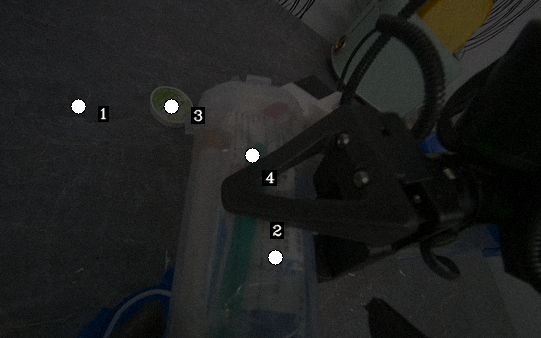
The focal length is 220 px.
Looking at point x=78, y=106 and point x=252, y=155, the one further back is point x=78, y=106.
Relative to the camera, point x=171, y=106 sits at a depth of 9.7 inches.
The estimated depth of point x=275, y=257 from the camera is 3.7 inches.
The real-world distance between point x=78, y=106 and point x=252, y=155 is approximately 7.6 inches.
